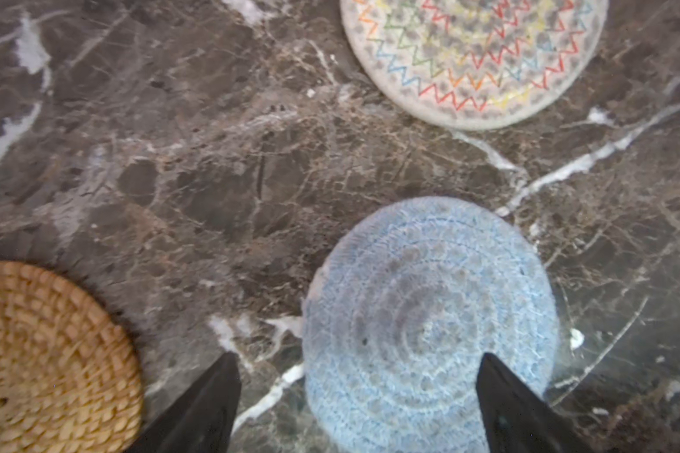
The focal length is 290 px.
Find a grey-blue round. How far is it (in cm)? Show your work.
Location: (429, 291)
Endpoints: (304, 330), (558, 330)
Apparent size = 558 − 304 = 254 px
Actual size ≈ 10.4 cm
Depth = focal length × actual size ÷ apparent size = 290 × 10.4 ÷ 254 = 11.9 cm
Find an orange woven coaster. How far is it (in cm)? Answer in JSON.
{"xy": [46, 396], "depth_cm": 11.6}
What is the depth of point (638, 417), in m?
0.13
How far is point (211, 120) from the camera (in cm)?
11.9
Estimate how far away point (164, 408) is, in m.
0.12
